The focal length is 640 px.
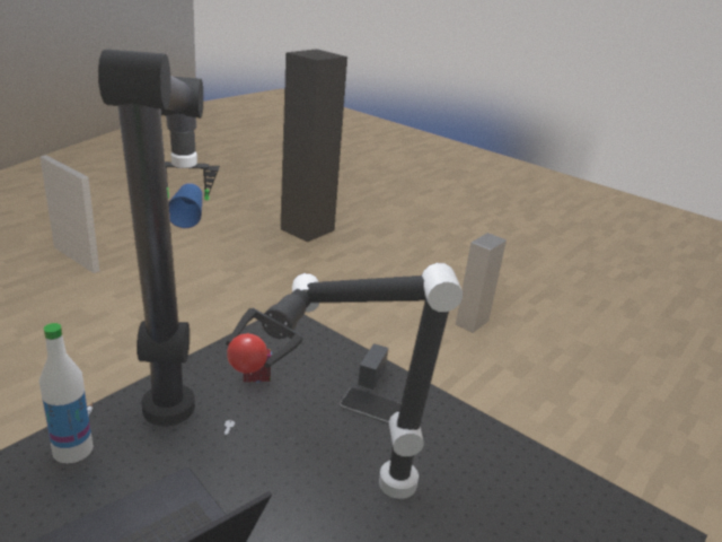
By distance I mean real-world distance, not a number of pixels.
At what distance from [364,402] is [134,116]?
827 mm

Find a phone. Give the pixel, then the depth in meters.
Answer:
(369, 404), 1.509 meters

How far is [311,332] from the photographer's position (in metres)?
1.765

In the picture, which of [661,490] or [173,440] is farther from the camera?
[661,490]

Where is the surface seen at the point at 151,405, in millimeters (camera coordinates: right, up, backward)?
(-458, -295, -1401)

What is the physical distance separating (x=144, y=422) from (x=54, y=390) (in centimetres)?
25.4

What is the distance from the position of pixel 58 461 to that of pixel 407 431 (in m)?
0.705

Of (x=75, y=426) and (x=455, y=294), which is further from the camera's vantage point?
(x=75, y=426)

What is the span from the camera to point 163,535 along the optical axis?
114.3 centimetres

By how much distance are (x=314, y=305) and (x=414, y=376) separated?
0.305 metres

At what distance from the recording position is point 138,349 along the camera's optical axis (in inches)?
51.63

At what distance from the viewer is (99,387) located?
8.769 feet

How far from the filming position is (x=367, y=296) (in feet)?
3.948

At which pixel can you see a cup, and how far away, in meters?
(186, 208), 1.608 meters

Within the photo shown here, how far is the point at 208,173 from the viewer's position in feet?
5.037

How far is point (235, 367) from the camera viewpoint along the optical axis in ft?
3.594

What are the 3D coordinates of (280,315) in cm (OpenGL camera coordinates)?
(-15.4, -8.5, -122.5)

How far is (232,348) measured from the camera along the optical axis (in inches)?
42.94

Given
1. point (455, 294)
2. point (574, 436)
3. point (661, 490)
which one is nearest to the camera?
point (455, 294)

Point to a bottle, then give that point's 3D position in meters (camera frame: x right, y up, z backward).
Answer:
[64,401], at (-0.561, -0.247, -1.213)

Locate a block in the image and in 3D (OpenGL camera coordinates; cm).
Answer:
(372, 366), at (2.9, -23.1, -155.1)
